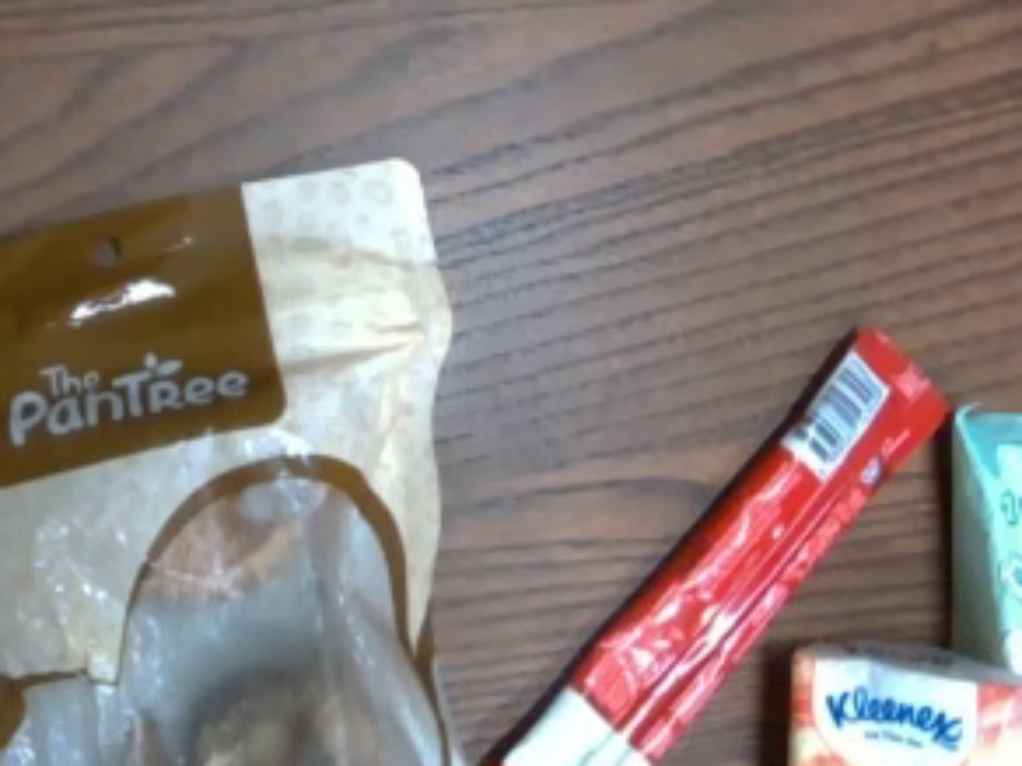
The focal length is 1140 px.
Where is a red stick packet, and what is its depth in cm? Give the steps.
Position in the image: (656, 666)
Edges: (670, 556), (761, 632)
Size in pixels = √((761 − 670)² + (632 − 556)²) = 119 px
Real size ≈ 3.1 cm
Distance = focal length × real size ÷ size in pixels = 1140 × 3.1 ÷ 119 = 29.7 cm
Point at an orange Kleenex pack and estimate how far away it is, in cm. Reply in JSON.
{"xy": [911, 736], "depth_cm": 26.7}
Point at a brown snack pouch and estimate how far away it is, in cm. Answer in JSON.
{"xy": [110, 407], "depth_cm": 25.7}
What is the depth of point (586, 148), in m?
0.304
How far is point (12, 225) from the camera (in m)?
0.281
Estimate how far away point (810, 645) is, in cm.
30.3
